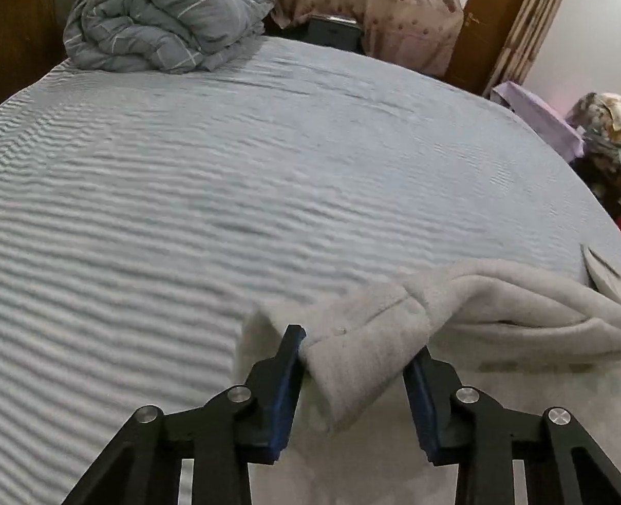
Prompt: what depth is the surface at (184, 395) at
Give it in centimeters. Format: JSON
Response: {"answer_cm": 18.6}

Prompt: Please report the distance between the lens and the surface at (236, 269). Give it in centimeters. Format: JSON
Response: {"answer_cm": 26.6}

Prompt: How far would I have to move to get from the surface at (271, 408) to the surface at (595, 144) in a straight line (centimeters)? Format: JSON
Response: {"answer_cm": 223.6}

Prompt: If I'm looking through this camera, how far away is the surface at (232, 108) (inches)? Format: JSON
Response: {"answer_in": 18.5}

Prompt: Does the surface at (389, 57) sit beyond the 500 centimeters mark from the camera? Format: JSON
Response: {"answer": false}

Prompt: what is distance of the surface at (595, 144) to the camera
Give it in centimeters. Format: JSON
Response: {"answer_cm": 126.0}

